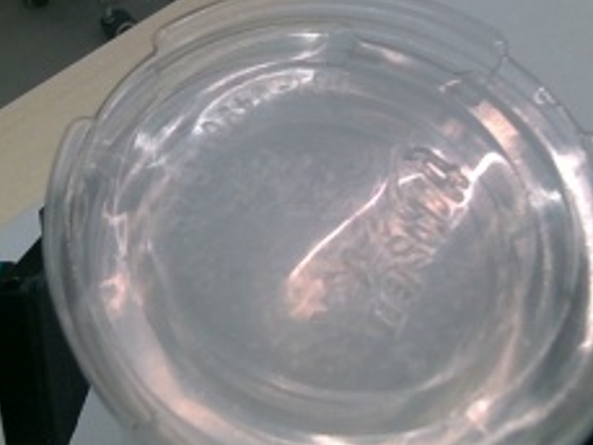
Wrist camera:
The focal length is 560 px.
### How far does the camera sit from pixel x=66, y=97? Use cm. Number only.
29.3

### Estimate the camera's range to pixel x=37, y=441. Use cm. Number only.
8.2

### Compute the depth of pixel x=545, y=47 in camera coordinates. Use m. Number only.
0.316

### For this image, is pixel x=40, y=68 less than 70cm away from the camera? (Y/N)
N

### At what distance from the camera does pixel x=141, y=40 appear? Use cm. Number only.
31.6

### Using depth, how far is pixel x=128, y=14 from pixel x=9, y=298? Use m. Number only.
1.160

